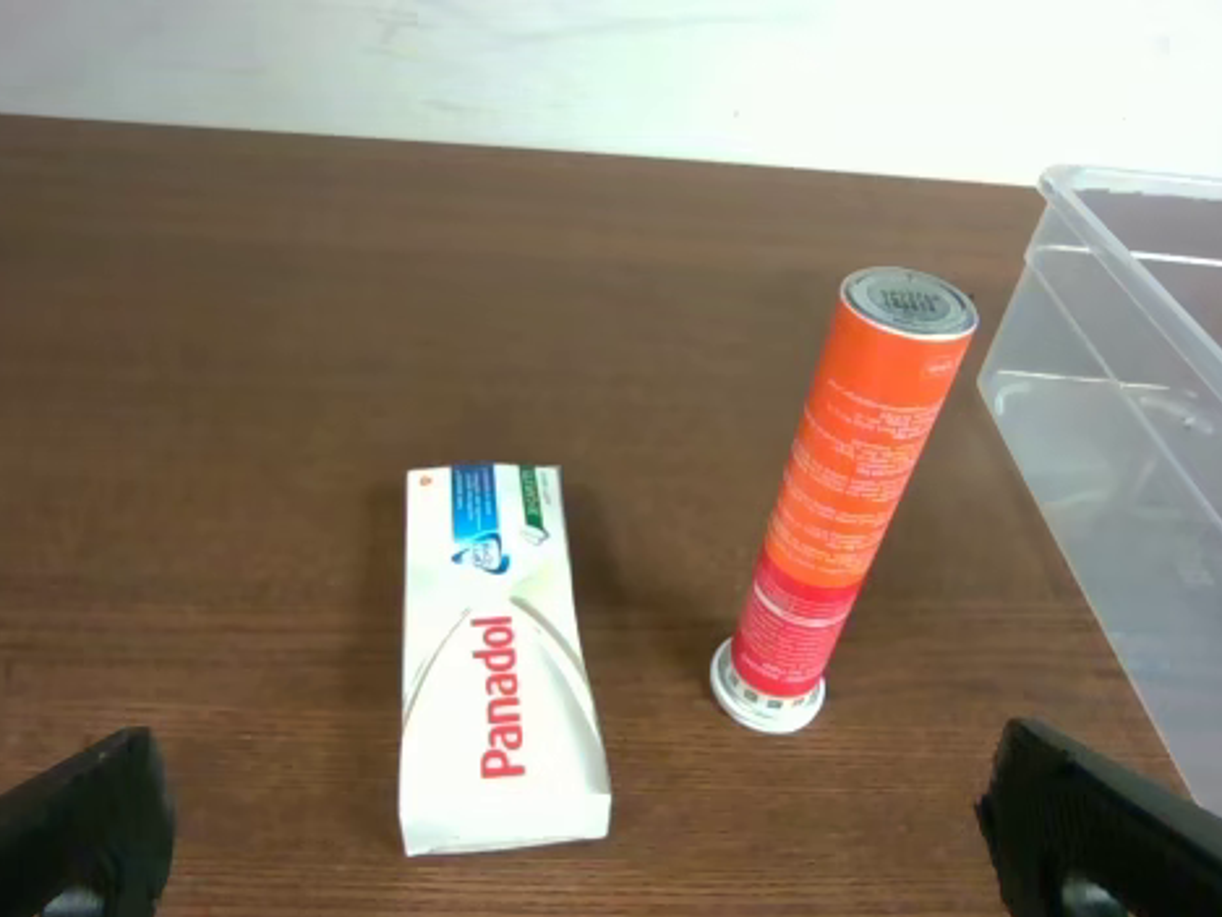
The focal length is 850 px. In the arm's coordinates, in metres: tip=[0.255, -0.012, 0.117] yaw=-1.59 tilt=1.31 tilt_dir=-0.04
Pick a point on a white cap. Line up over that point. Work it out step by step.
White cap: at (774, 714)
Spot straight below the gripper: below the picture
Gap right in the picture: about 0.066 m
Gap up in the picture: about 0.090 m
Picture right, in the arm's axes = (cos(yaw), sin(yaw)) = (cos(-1.59), sin(-1.59)) = (-0.019, -1.000)
Picture up, in the arm's axes = (-sin(yaw), cos(yaw)) = (1.000, -0.019)
Move = gap right * picture right + gap up * picture up = 0.066 * (-0.019, -1.000) + 0.090 * (1.000, -0.019) = (0.089, -0.068) m
Target = tip + move = (0.255, -0.012) + (0.089, -0.068) = (0.344, -0.080) m
Distance to move = sqrt(0.089^2 + (-0.068)^2) = 0.112 m
Lined up before the move (within 0.02 m)? 0.112 >= 0.02, so no
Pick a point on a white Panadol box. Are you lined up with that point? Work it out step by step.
White Panadol box: at (500, 735)
Spot straight below the gripper: below the picture
Gap right in the picture: about -0.012 m
Gap up in the picture: about 0.067 m
Picture right, in the arm's axes = (cos(yaw), sin(yaw)) = (cos(-1.59), sin(-1.59)) = (-0.019, -1.000)
Picture up, in the arm's axes = (-sin(yaw), cos(yaw)) = (1.000, -0.019)
Move = gap right * picture right + gap up * picture up = -0.012 * (-0.019, -1.000) + 0.067 * (1.000, -0.019) = (0.067, 0.011) m
Target = tip + move = (0.255, -0.012) + (0.067, 0.011) = (0.322, -0.001) m
Distance to move = sqrt(0.067^2 + 0.011^2) = 0.068 m
Lined up (within 0.02 m)? 0.068 >= 0.02, so no
